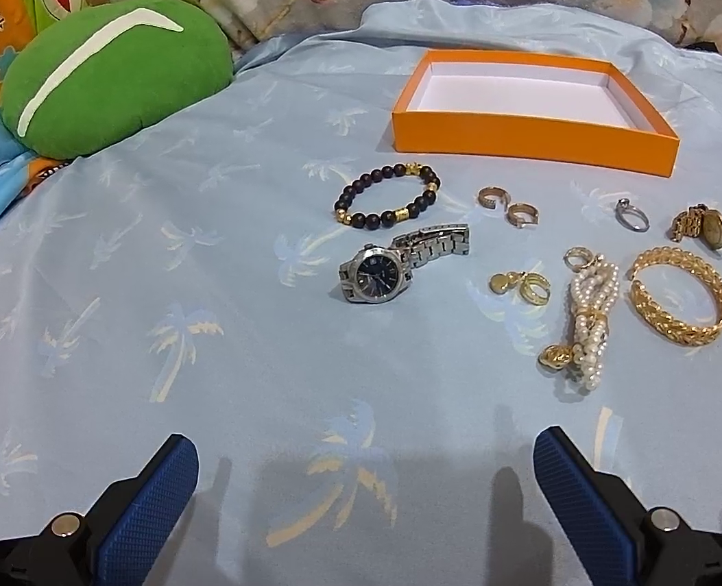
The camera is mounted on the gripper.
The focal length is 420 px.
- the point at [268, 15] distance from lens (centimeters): 53.9
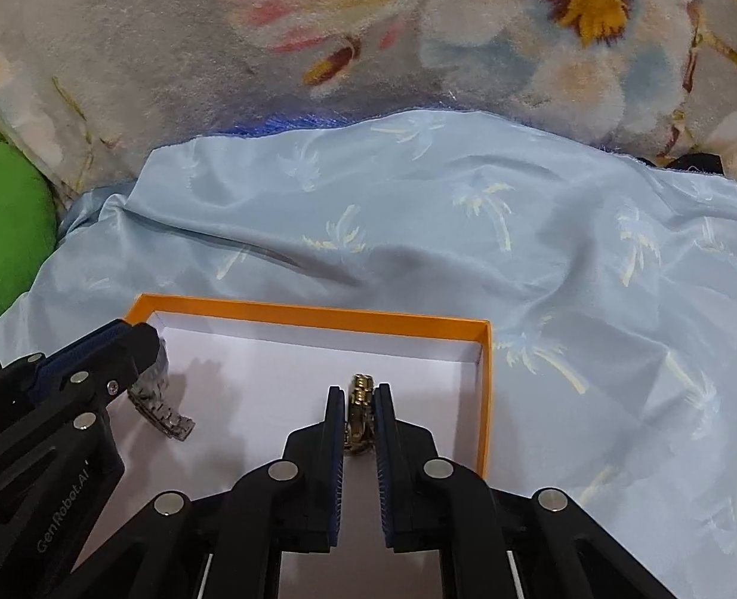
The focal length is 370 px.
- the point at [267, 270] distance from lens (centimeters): 23.1
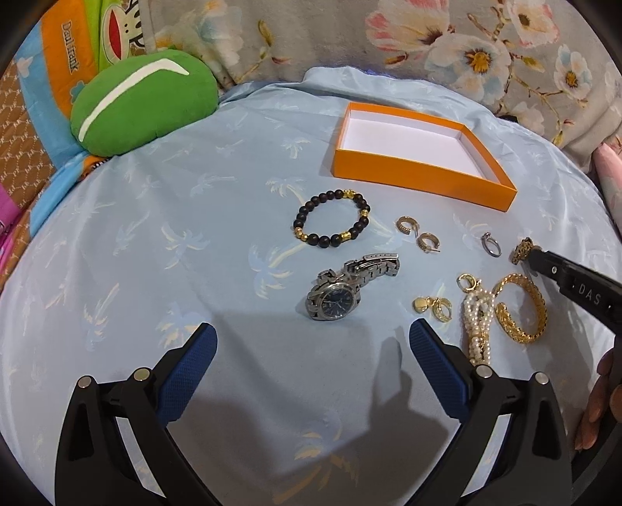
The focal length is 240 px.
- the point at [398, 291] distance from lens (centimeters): 14.3
